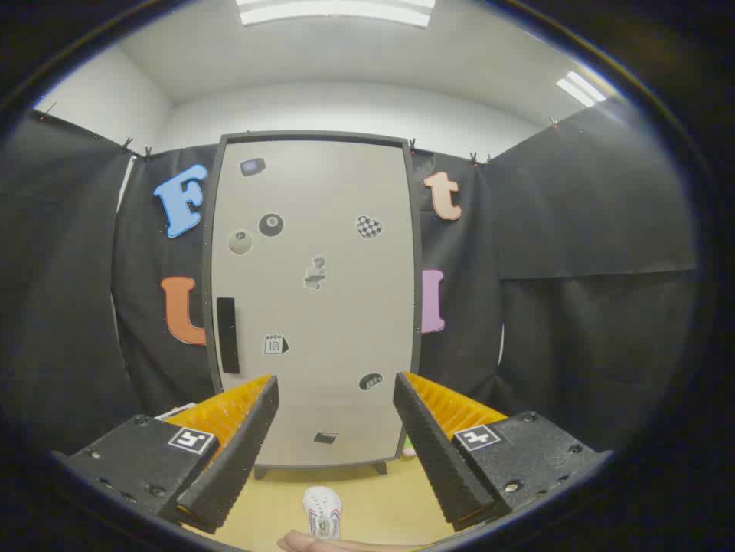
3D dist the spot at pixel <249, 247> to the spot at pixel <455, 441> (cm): 40.6
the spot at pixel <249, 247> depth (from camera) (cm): 38.0
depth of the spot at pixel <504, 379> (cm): 97.2
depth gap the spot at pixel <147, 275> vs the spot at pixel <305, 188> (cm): 40.7
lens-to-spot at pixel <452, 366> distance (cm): 114.7
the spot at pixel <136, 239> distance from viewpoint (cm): 80.1
